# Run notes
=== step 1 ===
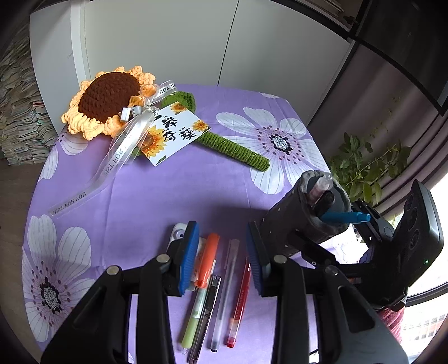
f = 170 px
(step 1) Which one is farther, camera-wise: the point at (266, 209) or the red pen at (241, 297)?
the point at (266, 209)
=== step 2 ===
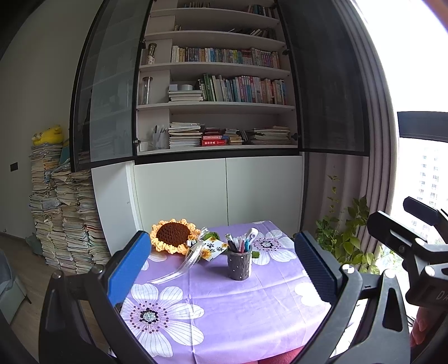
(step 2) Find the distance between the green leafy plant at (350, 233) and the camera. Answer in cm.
66.6 centimeters
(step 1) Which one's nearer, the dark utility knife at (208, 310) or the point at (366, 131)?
the dark utility knife at (208, 310)
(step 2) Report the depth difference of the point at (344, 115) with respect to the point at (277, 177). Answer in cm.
-37.1 centimeters
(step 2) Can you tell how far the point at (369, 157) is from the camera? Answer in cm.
60.5 centimeters
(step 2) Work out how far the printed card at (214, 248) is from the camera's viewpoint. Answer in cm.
55.7 centimeters
